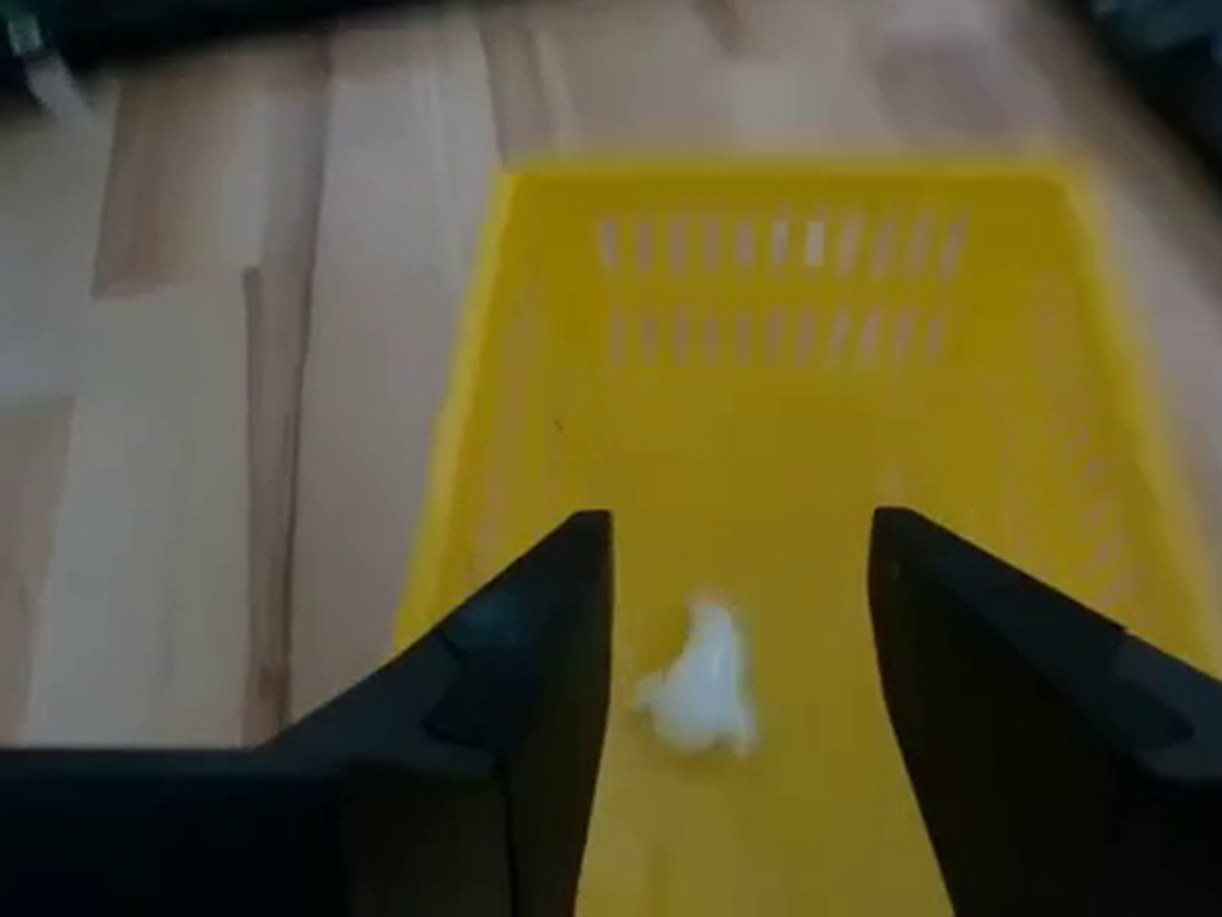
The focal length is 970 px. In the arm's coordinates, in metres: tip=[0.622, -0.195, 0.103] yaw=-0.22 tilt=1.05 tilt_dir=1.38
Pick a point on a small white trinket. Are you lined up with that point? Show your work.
Small white trinket: pixel (705, 684)
Spot straight below the gripper: (728, 787)
Offset right in the image ≈ -0.004 m
Offset up in the image ≈ 0.018 m
Image right, in the arm's axes = (cos(yaw), sin(yaw)) = (cos(-0.22), sin(-0.22)) = (0.976, -0.218)
Image up, in the arm's axes = (-sin(yaw), cos(yaw)) = (0.218, 0.976)
Move = offset right × image right + offset up × image up = -0.004 × (0.976, -0.218) + 0.018 × (0.218, 0.976) = (0.000, 0.018) m
Target = tip + move = (0.622, -0.195) + (0.000, 0.018) = (0.622, -0.177) m
Distance to move = √(0.000² + 0.018²) = 0.018 m
Lined up (within 0.02 m)? 0.018 < 0.02, so yes
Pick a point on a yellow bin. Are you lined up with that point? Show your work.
Yellow bin: pixel (801, 352)
Spot straight below the gripper: (728, 787)
Offset right in the image ≈ 0.020 m
Offset up in the image ≈ 0.088 m
Image right, in the arm's axes = (cos(yaw), sin(yaw)) = (cos(-0.22), sin(-0.22)) = (0.976, -0.218)
Image up, in the arm's axes = (-sin(yaw), cos(yaw)) = (0.218, 0.976)
Move = offset right × image right + offset up × image up = 0.020 × (0.976, -0.218) + 0.088 × (0.218, 0.976) = (0.039, 0.082) m
Target = tip + move = (0.622, -0.195) + (0.039, 0.082) = (0.661, -0.113) m
Distance to move = √(0.039² + 0.082²) = 0.091 m
Lined up (within 0.02 m)? 0.091 ≥ 0.02, so no
